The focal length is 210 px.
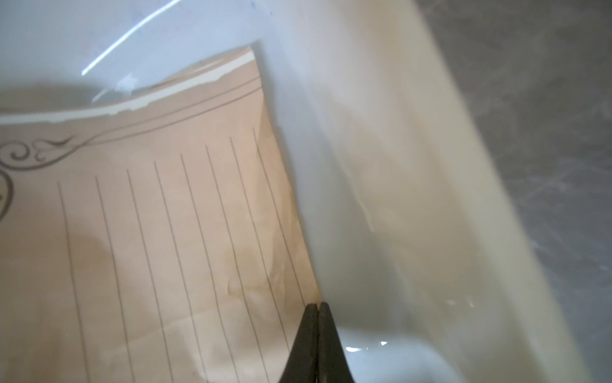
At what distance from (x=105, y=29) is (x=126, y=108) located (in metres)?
0.042

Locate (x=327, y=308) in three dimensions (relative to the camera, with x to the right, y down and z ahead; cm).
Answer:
(0.6, 4.5, 9.1)

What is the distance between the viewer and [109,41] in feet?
0.346

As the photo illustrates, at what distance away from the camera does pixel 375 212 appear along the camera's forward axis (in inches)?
3.88

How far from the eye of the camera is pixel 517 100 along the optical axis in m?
0.090

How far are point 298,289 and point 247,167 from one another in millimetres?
57

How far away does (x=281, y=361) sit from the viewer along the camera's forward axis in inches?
3.82

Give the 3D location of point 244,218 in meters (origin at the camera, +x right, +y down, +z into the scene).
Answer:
(-0.030, 0.010, 0.095)

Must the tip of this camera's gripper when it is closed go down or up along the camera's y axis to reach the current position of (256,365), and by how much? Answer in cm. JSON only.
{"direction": "down", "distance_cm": 2.2}

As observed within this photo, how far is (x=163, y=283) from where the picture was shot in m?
0.092

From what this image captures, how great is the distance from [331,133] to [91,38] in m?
0.127

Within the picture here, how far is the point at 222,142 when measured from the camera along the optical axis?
0.312 ft

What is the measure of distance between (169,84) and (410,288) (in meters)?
0.142

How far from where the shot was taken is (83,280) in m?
0.089

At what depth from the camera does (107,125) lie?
97 mm

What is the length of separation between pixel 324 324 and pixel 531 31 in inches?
5.40

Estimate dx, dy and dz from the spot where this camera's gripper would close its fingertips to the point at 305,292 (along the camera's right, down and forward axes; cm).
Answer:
(-0.4, -0.8, 0.4)

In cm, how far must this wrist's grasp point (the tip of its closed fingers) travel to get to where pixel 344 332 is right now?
2.1

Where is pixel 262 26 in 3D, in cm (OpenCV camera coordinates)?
(-2.3, -7.0, 9.7)

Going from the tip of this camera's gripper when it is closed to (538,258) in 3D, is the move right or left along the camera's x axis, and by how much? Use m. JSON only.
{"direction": "right", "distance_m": 0.095}

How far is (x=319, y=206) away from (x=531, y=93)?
0.098 metres

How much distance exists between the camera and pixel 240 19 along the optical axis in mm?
98
